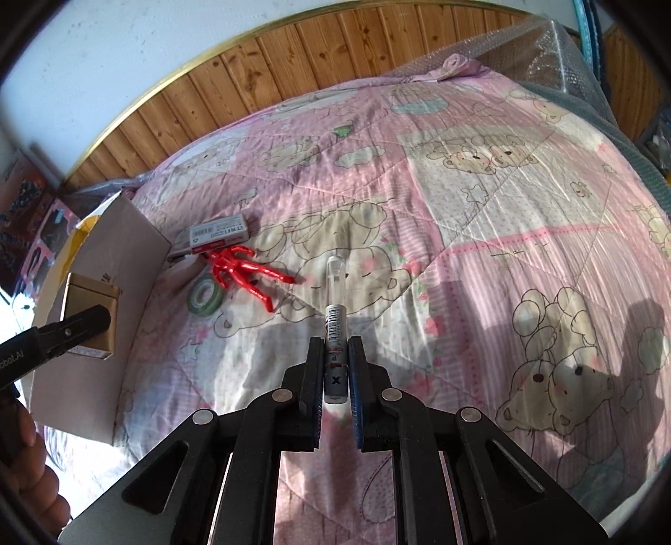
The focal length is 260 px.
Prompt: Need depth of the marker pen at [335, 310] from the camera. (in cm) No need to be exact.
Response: 14 cm

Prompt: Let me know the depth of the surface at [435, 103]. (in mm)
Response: 366 mm

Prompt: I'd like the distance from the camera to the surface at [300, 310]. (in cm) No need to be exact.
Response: 21 cm

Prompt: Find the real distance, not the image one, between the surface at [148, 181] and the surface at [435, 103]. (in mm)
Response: 768 mm

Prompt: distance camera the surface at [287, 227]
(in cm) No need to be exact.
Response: 27 cm

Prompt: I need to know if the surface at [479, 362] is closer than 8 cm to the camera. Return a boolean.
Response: false

